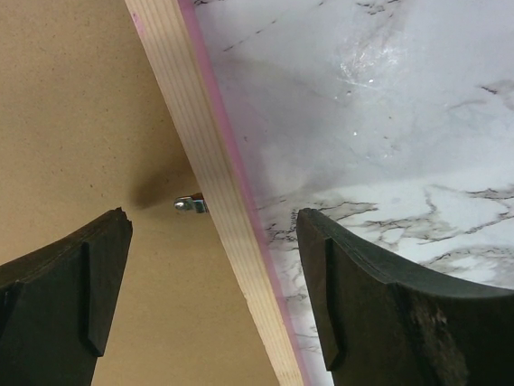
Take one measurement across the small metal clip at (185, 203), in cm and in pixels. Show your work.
Real size ~ 1.5 cm
Edge pixels: (173, 203), (205, 203)
Apparent size = 205 - 173 = 32 px
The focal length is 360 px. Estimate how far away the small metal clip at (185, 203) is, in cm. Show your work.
Depth = focal length * real size / apparent size = 360 * 1.5 / 32 = 16.9 cm
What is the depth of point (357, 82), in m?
0.133
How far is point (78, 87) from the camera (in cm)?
13.7
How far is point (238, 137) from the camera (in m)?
0.149
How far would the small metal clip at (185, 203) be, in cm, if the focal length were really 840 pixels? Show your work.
Depth = focal length * real size / apparent size = 840 * 1.5 / 32 = 39.4 cm
